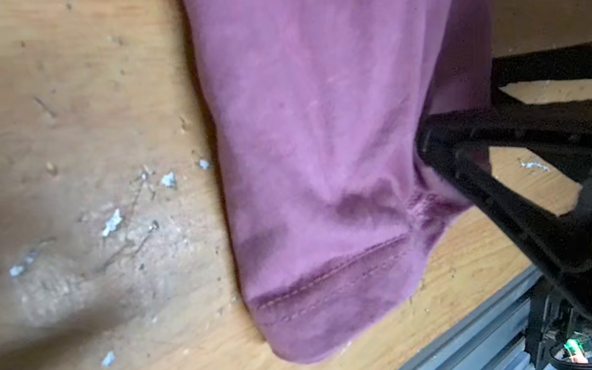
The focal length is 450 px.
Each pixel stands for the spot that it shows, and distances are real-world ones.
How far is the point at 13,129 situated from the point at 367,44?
0.107 metres

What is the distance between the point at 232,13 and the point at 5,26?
5.4 centimetres

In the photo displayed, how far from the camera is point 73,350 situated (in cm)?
10.6

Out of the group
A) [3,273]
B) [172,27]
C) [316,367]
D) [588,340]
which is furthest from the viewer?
[588,340]

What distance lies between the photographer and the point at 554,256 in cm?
17.0

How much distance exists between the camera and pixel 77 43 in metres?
0.097

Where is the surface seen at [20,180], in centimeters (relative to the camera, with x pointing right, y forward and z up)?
(-6.2, 9.1, 0.1)

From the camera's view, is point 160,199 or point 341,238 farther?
point 341,238

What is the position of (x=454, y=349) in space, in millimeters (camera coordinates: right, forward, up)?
(92, 295, -94)

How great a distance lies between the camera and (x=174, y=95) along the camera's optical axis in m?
0.118

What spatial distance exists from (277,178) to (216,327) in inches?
1.99

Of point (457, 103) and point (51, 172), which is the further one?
point (457, 103)

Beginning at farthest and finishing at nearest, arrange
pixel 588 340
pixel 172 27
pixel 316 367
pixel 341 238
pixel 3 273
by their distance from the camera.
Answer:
pixel 588 340 > pixel 316 367 > pixel 341 238 > pixel 172 27 > pixel 3 273

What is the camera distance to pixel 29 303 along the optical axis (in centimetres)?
9.6

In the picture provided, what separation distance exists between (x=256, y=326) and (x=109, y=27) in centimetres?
10.2

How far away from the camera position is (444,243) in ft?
0.858

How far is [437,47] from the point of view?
0.183m

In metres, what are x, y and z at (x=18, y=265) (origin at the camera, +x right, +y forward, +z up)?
(-0.064, 0.093, -0.017)

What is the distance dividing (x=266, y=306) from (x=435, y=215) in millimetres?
89

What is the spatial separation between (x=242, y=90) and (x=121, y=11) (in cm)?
3.6

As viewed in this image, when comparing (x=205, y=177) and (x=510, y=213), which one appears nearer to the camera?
(x=205, y=177)

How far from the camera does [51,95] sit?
0.094 meters

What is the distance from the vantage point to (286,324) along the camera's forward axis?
15.5 centimetres
